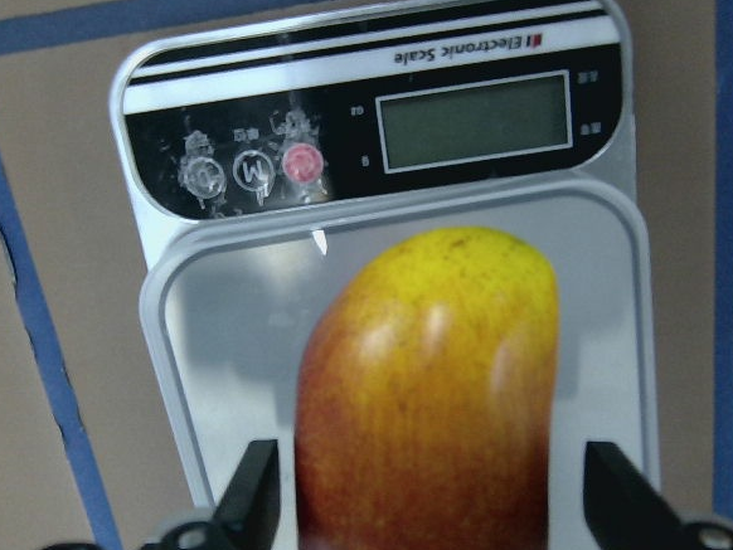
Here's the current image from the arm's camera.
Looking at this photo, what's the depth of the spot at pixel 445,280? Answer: It's about 12.5 centimetres away.
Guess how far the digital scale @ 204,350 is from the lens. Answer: The digital scale @ 204,350 sits about 19.4 centimetres away.
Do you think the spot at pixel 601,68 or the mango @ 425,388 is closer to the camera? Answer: I'd say the mango @ 425,388.
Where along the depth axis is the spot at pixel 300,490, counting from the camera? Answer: It's roughly 13.5 centimetres from the lens.
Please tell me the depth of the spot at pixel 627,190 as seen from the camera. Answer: Estimated at 18.7 centimetres.
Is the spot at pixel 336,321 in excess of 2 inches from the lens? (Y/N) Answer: Y
